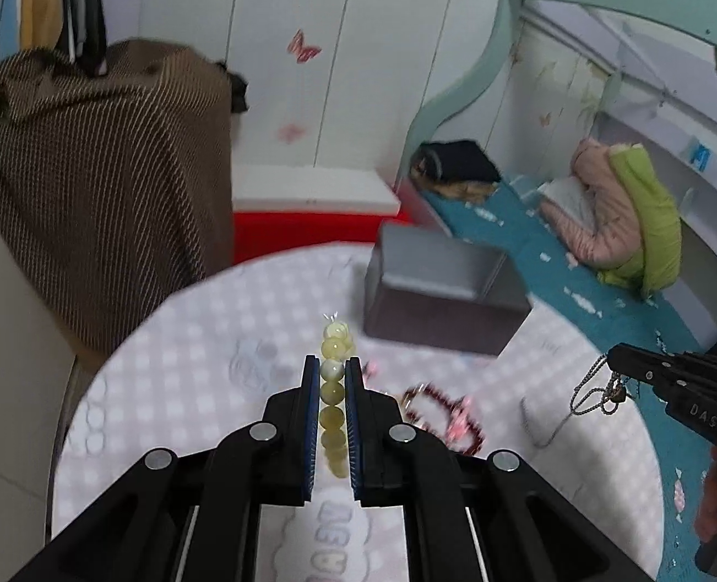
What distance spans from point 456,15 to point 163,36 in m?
1.127

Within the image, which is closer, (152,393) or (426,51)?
(152,393)

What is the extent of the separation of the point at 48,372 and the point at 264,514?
887 mm

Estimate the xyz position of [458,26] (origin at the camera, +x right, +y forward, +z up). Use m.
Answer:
(0.435, 1.021, 1.067)

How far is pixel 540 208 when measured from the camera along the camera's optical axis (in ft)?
4.390

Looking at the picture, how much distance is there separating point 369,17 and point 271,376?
50.77 inches

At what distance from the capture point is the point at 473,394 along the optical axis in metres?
0.280

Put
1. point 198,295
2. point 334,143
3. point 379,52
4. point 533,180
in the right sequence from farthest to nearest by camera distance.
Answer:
point 533,180 → point 334,143 → point 379,52 → point 198,295

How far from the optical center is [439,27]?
101.7 cm

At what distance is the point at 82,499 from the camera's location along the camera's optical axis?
5.32 inches

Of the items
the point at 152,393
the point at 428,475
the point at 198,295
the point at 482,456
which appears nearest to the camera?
the point at 428,475

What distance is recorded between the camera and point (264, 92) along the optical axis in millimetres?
1072

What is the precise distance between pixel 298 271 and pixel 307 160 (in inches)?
43.60

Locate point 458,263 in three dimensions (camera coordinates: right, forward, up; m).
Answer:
(0.108, 0.355, 0.030)

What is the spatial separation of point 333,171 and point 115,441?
130.7 centimetres

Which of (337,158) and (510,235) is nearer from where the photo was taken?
(510,235)

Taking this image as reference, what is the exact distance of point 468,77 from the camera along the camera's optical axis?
3.865 feet

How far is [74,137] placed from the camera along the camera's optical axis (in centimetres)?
38.2

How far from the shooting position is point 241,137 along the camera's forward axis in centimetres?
117.2

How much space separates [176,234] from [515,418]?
0.593 meters

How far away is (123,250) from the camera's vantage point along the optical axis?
54.1 centimetres

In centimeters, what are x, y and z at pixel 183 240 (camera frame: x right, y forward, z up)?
(-32.1, 56.0, 9.3)

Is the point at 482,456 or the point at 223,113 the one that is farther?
the point at 223,113
